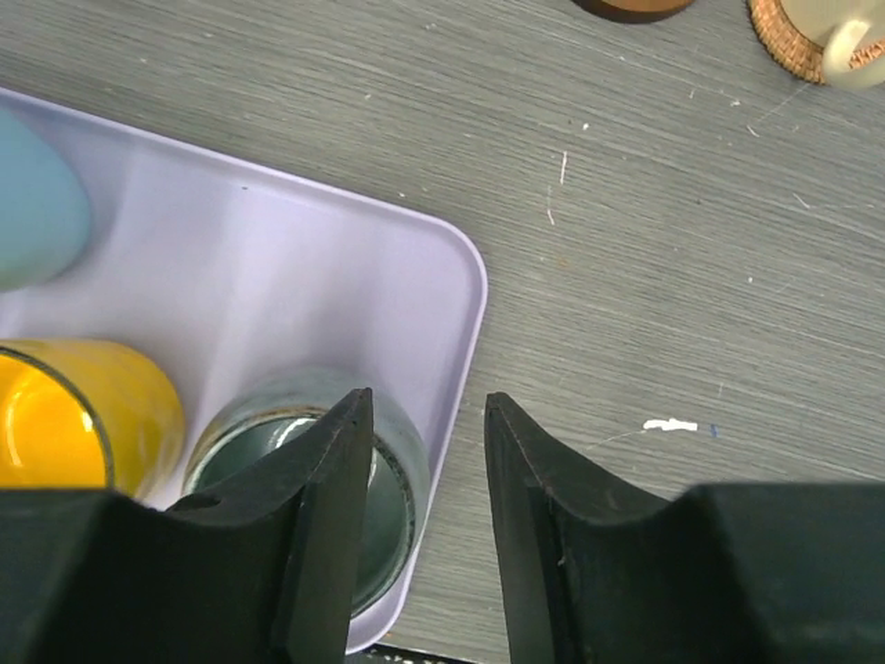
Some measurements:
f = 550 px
Prompt: How far does the woven coaster seen at x=797, y=54 sit from the gripper fingertips? Answer in centimetres.
Response: Approximately 29.4 centimetres.

